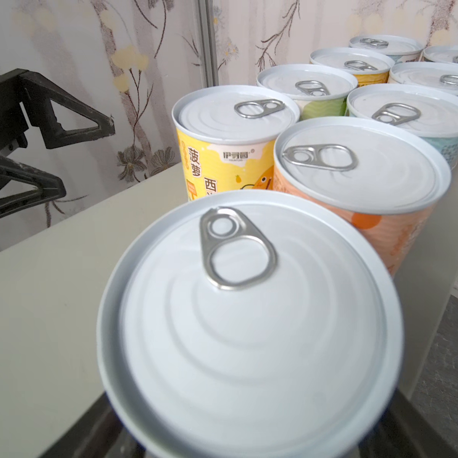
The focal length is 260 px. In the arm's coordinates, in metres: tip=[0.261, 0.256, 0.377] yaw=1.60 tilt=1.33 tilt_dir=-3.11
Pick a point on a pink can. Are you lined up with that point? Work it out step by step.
Pink can: at (252, 317)
Going straight down, the gripper lands at: (248, 367)
Offset right in the picture ≈ 0.002 m
Offset up in the picture ≈ -0.006 m, after correcting for the viewing angle (in raw pixels, the point is above the landing spot)
Picture right, in the arm's axes = (cos(yaw), sin(yaw)) = (cos(1.60), sin(1.60)) = (-0.029, 1.000)
Picture up, in the arm's axes = (-sin(yaw), cos(yaw)) = (-1.000, -0.029)
Move = offset right * picture right + offset up * picture up = 0.002 * (-0.029, 1.000) + (-0.006) * (-1.000, -0.029) = (0.006, 0.002) m
New position = tip + move = (0.261, 0.256) + (0.006, 0.002) = (0.267, 0.258) m
Distance to move = sqrt(0.006^2 + 0.002^2) = 0.006 m
Lined up (within 0.02 m)? 0.006 < 0.02, so yes
